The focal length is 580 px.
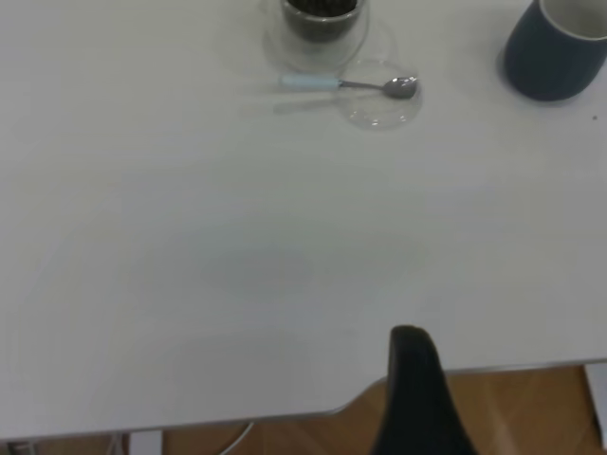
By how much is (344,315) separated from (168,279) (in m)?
0.15

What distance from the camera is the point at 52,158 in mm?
529

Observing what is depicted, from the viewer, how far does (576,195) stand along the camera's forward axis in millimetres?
553

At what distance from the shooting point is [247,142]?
0.55 meters

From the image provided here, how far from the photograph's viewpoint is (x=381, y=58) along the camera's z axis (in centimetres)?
60.7

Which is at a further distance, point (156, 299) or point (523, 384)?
point (523, 384)

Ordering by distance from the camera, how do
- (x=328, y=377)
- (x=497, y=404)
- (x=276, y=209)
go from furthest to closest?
(x=497, y=404)
(x=276, y=209)
(x=328, y=377)

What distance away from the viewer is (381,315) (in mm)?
490

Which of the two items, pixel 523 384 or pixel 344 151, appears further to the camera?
pixel 523 384

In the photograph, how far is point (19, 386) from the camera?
444mm

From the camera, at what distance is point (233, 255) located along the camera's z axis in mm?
503

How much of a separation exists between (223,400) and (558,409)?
1.06m

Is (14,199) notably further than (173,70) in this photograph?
No

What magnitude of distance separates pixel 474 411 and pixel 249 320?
937 millimetres

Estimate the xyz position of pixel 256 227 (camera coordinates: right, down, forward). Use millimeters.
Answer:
(-48, -5, 516)

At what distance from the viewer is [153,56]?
1.925 ft

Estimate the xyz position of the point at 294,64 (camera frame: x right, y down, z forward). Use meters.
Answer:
(-0.016, -0.173, 0.596)

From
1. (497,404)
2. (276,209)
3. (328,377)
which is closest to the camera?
(328,377)

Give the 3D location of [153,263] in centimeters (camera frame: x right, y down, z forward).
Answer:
(-13.3, 2.5, 49.5)

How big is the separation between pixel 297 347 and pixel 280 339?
0.050 ft

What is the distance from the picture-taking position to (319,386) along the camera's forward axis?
0.46 meters

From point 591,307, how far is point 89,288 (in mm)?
425

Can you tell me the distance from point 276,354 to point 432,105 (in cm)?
29.6
